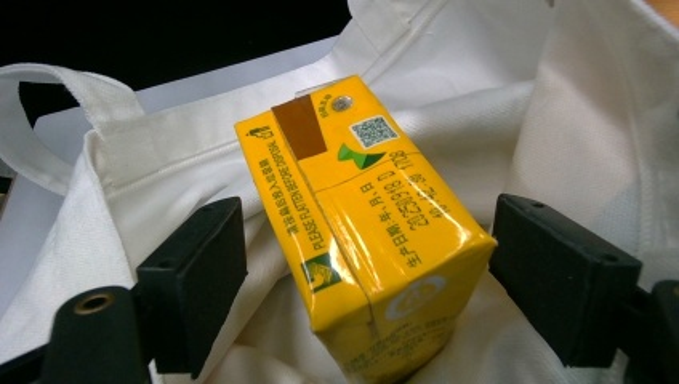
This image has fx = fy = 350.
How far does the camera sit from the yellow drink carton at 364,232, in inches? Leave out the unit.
2.9
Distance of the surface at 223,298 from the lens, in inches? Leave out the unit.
3.2
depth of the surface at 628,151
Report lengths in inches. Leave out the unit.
3.8
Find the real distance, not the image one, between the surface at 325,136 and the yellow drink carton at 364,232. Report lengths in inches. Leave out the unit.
1.2
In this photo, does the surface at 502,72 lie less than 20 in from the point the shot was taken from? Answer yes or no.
Yes
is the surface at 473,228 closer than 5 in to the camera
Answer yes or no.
Yes
